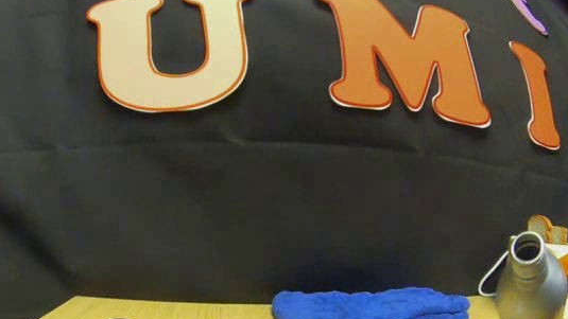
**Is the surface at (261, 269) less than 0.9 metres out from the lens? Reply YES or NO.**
YES

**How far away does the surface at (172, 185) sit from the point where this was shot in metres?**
0.573

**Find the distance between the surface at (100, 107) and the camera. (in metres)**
0.559

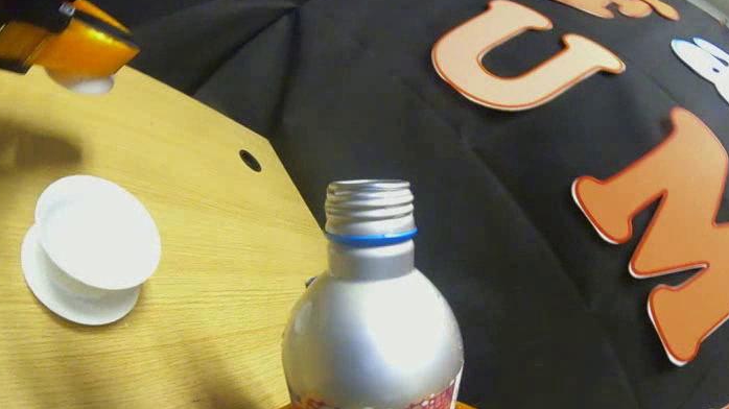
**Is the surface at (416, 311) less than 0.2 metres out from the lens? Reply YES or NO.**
YES

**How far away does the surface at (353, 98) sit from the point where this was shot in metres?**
0.659

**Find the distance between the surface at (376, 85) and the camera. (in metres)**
0.641

